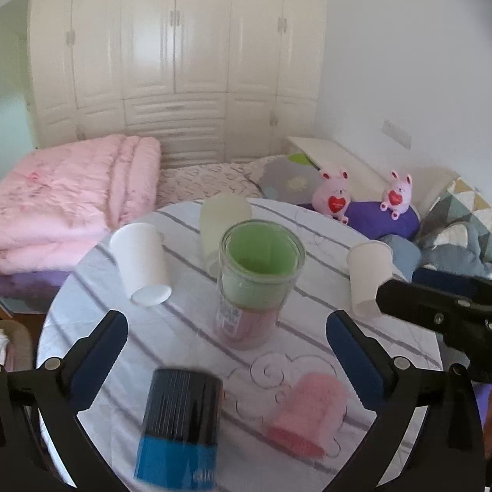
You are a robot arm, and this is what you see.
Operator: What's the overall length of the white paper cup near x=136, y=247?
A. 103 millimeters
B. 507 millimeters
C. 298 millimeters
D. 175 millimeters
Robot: A
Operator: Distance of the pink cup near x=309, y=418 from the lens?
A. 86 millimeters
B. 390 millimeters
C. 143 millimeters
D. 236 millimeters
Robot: C
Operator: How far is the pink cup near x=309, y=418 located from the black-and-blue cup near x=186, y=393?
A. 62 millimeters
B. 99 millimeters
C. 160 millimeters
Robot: B
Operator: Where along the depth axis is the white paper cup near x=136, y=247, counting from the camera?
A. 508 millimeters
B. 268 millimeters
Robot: B
